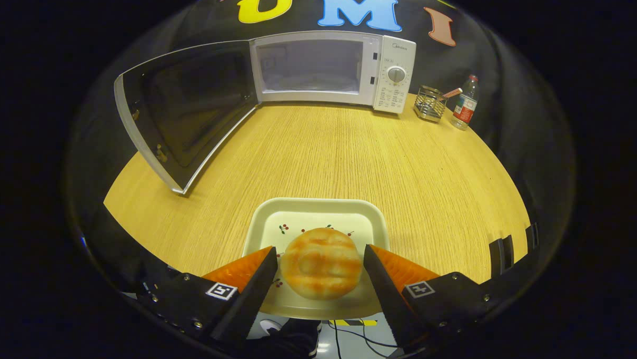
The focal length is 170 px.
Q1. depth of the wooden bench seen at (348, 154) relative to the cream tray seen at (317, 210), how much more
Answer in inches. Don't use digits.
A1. Three inches

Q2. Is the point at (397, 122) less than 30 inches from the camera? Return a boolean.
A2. True

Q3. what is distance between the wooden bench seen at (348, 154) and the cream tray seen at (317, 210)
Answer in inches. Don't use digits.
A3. Five inches

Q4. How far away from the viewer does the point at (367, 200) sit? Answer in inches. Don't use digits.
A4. Nine inches

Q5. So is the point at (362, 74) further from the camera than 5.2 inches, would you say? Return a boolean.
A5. True

